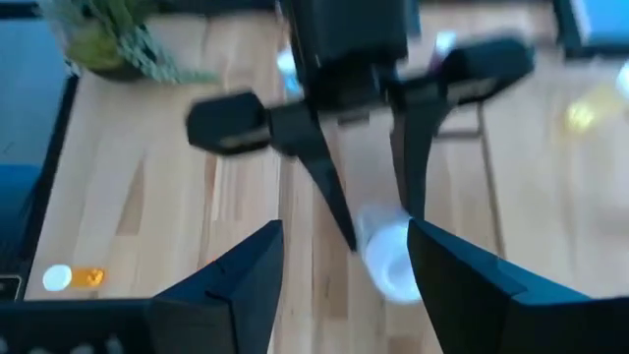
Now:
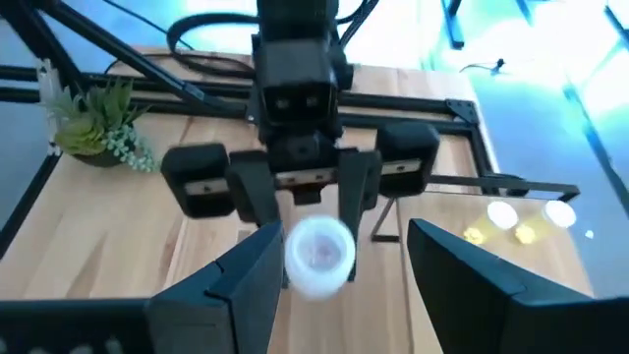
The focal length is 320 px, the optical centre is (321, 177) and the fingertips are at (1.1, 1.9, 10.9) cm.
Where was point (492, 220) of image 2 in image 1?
[618, 89]
